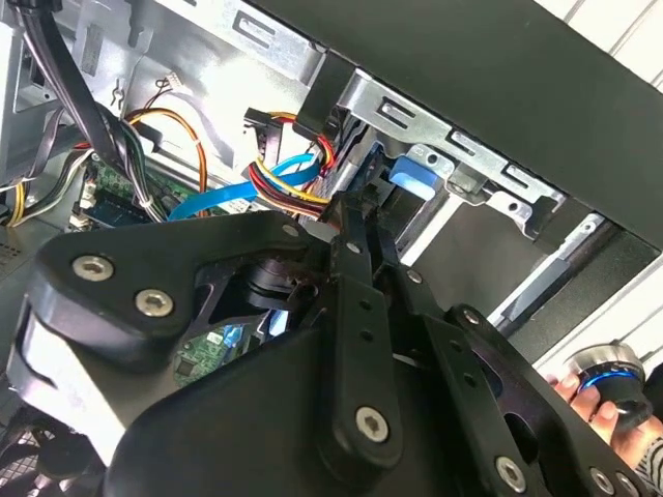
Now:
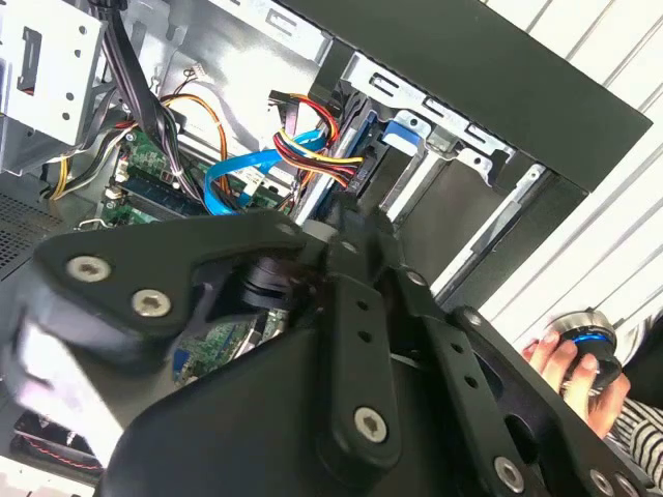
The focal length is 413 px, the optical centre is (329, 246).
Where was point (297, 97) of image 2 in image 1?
[282, 117]
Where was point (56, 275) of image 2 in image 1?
on the gripper
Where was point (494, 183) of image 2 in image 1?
[534, 235]
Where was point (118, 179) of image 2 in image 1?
[83, 205]
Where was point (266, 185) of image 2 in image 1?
[254, 209]
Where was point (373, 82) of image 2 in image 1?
[380, 109]
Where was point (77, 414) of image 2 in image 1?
on the gripper
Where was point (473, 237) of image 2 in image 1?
[506, 300]
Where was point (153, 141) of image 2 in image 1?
[114, 167]
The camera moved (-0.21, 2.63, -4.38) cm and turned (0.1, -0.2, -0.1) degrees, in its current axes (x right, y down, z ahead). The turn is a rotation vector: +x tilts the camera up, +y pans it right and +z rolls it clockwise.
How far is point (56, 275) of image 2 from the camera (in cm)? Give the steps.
Same point in image 1: it moves with the camera, so can't triangulate
Depth ≈ 6.4 cm
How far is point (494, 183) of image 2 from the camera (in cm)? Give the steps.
Same point in image 1: (534, 235)
Lens distortion: small
Without the rotation = (534, 235) rotated by (-0.1, 0.2, 0.1) degrees = (536, 236)
Shift in y = 236 - 183 = 53 px
Pixels from centre = 236 - 246 = -10 px
Depth = (focal length * move down - pixels from centre * move ahead) / shift = (413 * 2.63 - (-10) * (-4.38)) / 53 = (1086.19 - 43.8) / 53 = 1042.39 / 53 = 19.7 cm
